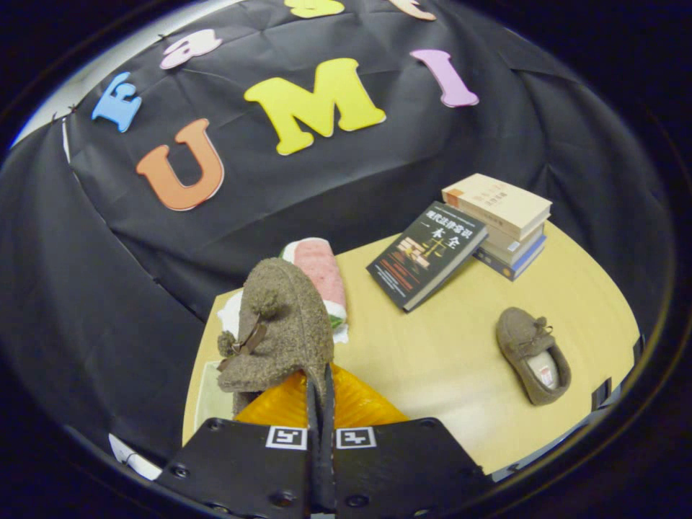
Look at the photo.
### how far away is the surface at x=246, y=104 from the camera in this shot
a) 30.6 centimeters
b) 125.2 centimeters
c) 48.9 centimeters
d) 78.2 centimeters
c)

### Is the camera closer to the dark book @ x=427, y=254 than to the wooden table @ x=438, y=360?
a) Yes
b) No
b)

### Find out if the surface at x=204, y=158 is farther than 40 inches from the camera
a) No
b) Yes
a)

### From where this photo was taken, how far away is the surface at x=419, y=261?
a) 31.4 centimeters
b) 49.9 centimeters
b)

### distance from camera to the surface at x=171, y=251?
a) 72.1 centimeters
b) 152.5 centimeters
a)

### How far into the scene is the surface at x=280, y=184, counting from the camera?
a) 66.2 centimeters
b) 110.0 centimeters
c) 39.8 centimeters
a)

